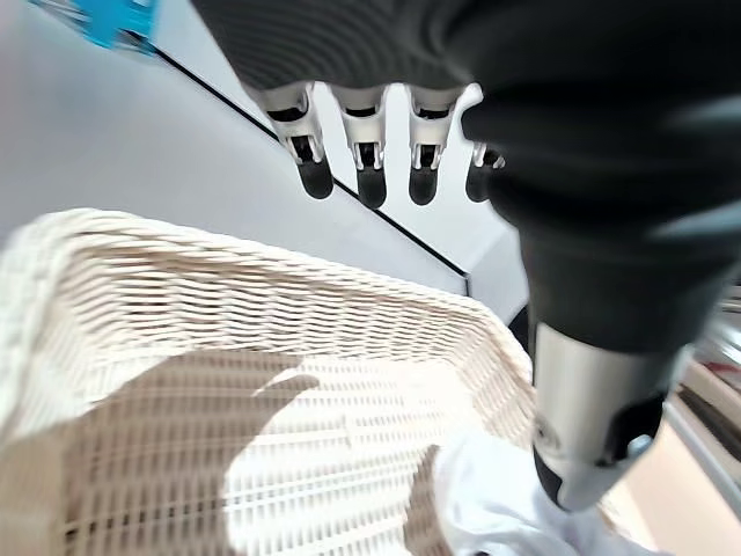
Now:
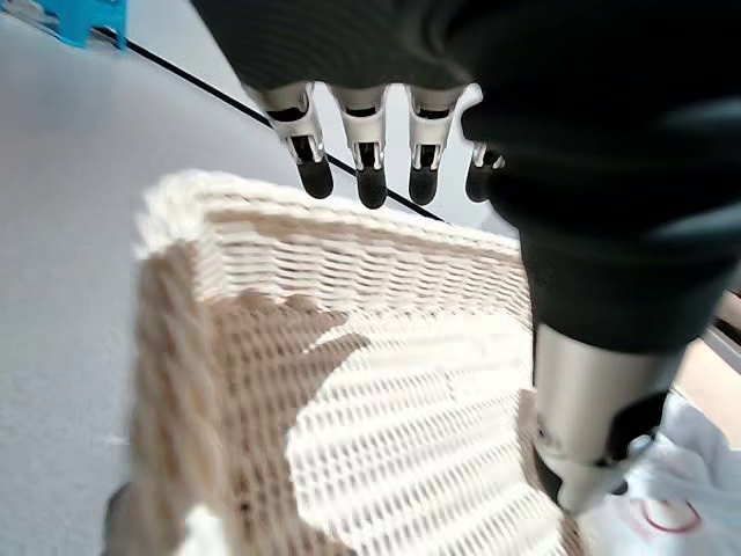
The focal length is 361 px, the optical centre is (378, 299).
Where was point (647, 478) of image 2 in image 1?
[491, 478]
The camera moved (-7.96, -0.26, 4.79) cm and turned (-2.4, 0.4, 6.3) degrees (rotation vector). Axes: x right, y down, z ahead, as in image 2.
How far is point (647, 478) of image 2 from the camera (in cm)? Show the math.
In image 1: (491, 478)
Lens distortion: small
With the camera's turn undone = (491, 478) rotated by (2.4, -0.4, -6.3) degrees = (504, 446)
Shift in x = 504 - 647 = -143 px
Pixels from centre = 504 - 378 = 126 px
Depth = (focal length * move right - pixels from centre * move ahead) / shift = (361 * (-7.96) - 126 * 4.79) / (-143) = (-2873.56 - 603.54) / (-143) = -3477.1 / (-143) = 24.3 cm
